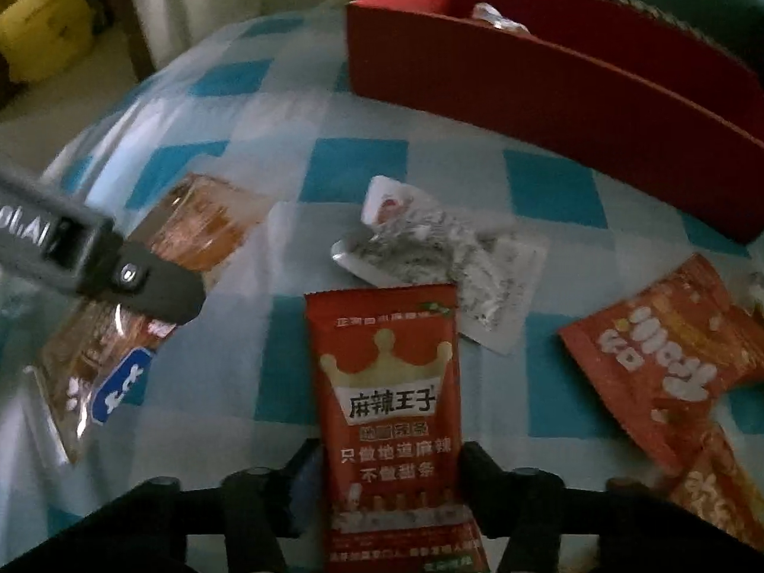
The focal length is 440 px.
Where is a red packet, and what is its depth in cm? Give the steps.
Location: (382, 346)
Edge pixels: (323, 438), (460, 428)
Size in pixels = sqrt((460 - 323)**2 + (438 - 428)**2) = 137 px
Actual size ~ 4.2 cm
Distance from the camera = focal length * actual size / size in pixels = 440 * 4.2 / 137 = 13.5 cm
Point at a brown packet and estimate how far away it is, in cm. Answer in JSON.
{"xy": [194, 239], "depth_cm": 13.7}
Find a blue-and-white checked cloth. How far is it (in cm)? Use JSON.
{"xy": [263, 97], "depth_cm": 26.0}
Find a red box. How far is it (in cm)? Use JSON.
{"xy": [605, 83], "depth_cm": 18.4}
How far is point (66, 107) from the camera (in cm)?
84.1
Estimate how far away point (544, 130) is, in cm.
22.7
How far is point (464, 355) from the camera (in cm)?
17.8
